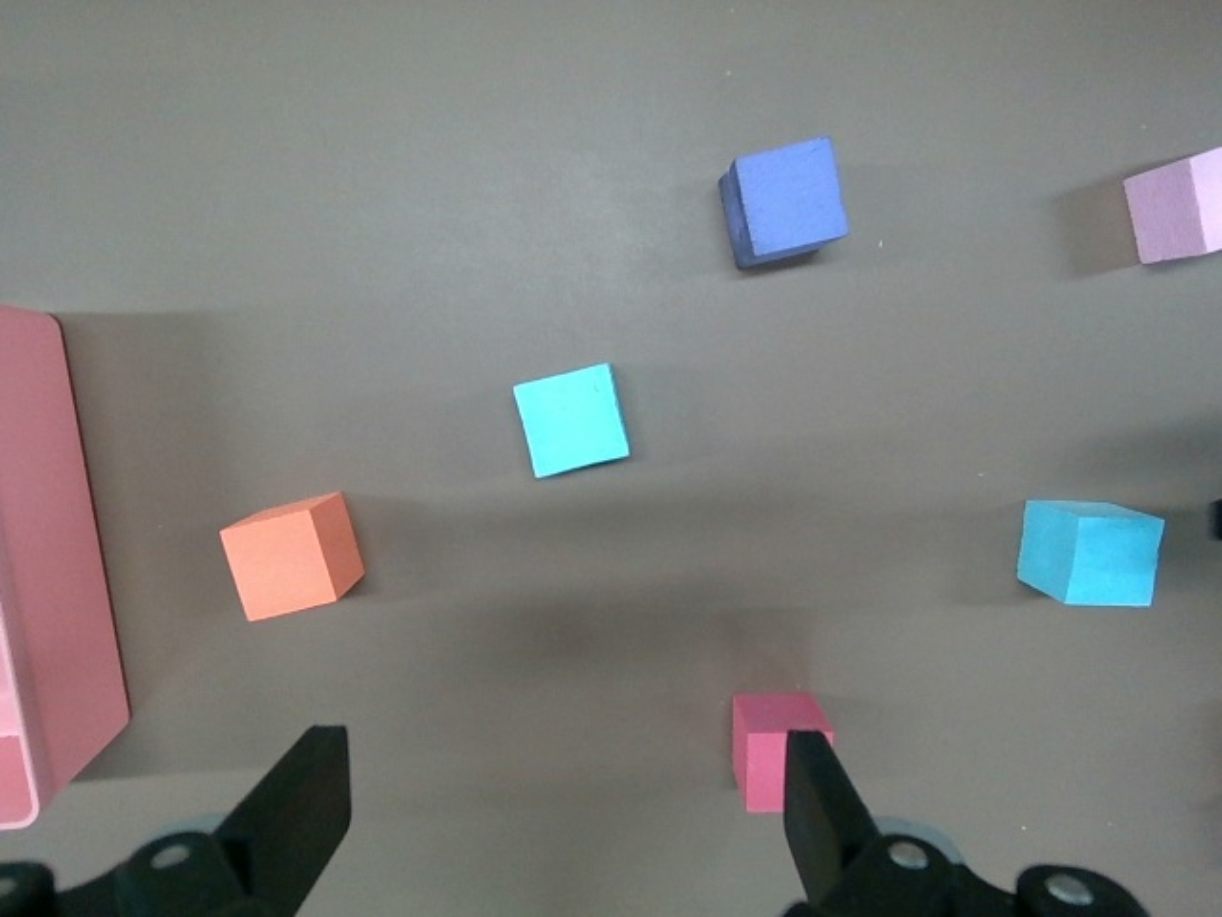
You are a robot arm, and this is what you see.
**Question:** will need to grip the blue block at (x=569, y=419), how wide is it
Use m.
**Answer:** 0.062 m

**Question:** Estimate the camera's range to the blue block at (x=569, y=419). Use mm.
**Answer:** 459 mm

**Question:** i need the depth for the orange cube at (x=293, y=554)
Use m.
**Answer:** 0.465 m

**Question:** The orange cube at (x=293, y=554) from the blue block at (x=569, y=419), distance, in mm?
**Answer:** 195 mm

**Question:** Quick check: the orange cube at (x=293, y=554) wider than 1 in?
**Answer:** Yes

